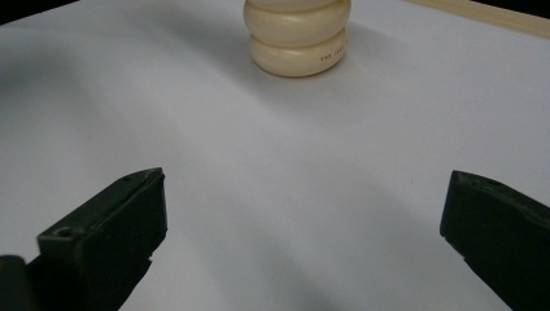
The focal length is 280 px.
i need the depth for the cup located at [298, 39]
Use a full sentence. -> The estimated depth of the cup located at [298, 39] from the camera is 247mm.
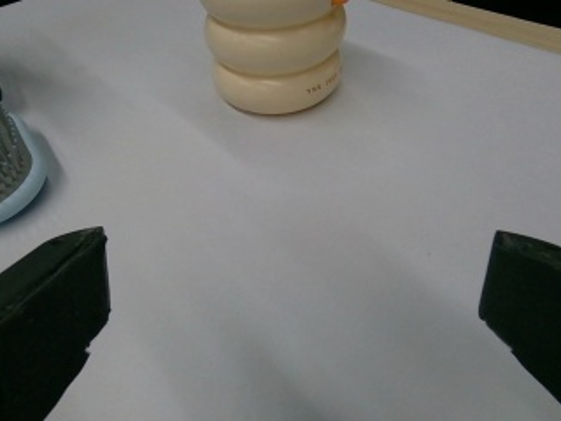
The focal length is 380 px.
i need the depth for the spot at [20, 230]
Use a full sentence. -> The estimated depth of the spot at [20, 230] from the camera is 229mm.
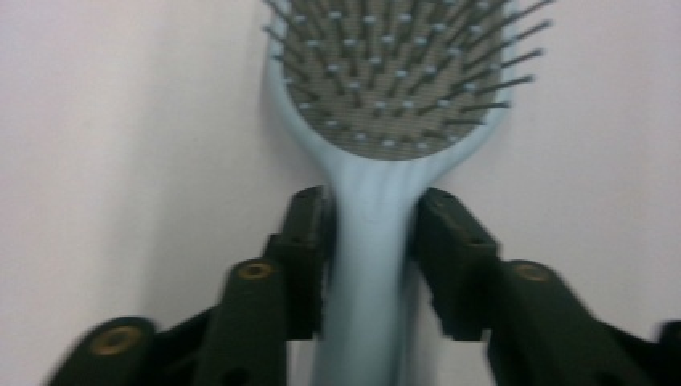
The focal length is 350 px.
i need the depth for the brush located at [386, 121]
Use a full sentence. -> The estimated depth of the brush located at [386, 121] from the camera is 88mm.
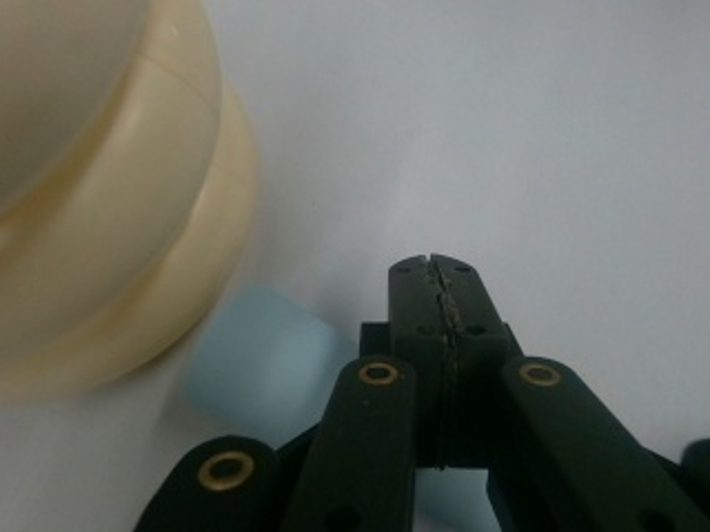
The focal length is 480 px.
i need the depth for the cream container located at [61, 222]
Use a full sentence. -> The estimated depth of the cream container located at [61, 222] from the camera is 71mm.
